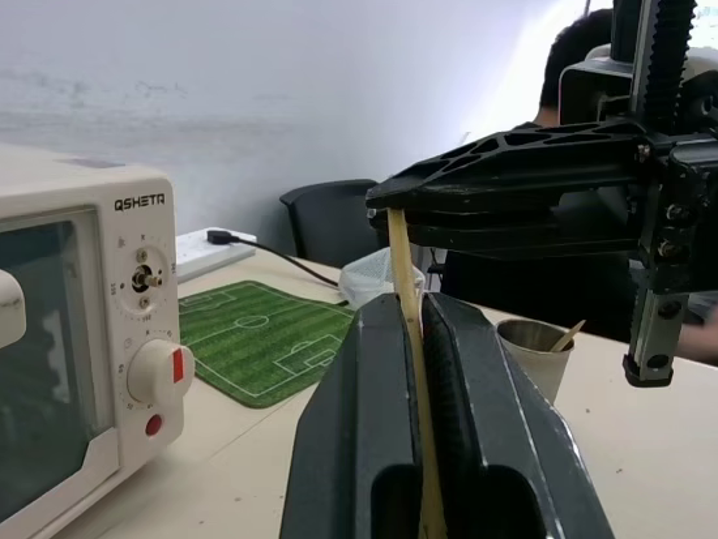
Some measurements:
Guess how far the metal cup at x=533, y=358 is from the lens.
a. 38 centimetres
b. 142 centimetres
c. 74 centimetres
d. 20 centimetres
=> a
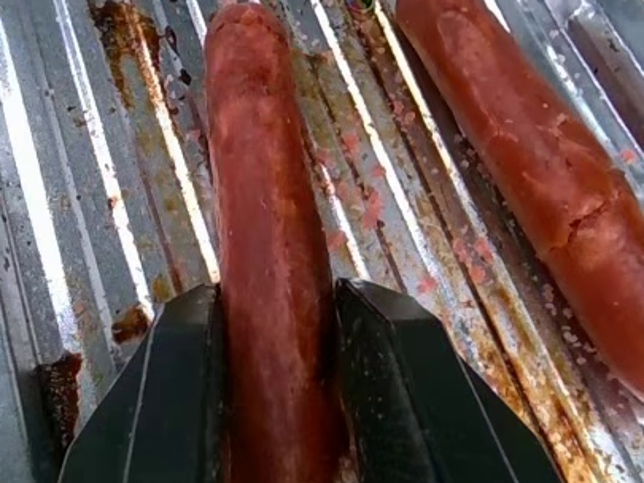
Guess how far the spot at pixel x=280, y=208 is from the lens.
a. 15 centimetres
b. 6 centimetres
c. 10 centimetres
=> c
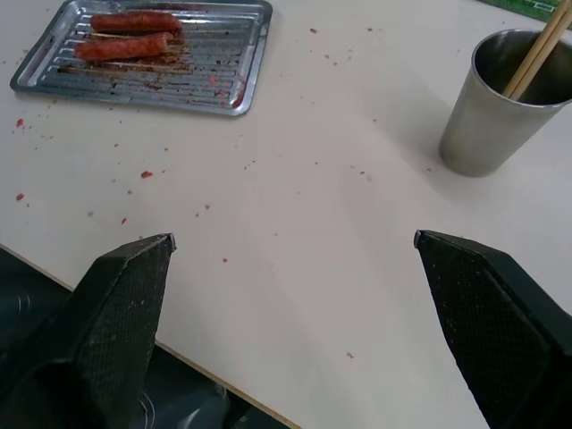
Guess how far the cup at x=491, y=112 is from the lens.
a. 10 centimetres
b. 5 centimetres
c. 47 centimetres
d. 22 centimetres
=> d
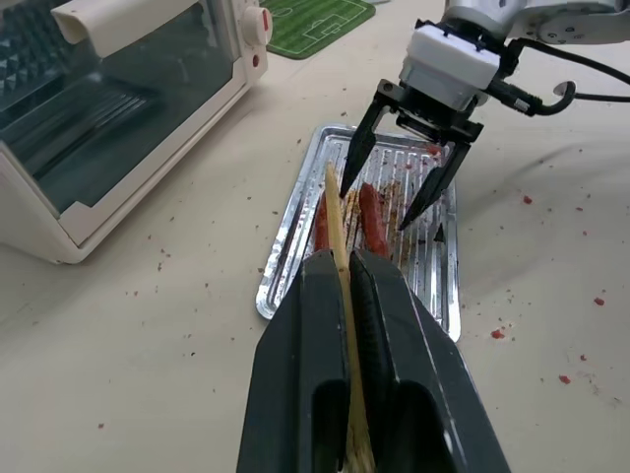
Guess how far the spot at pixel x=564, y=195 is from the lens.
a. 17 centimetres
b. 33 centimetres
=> b
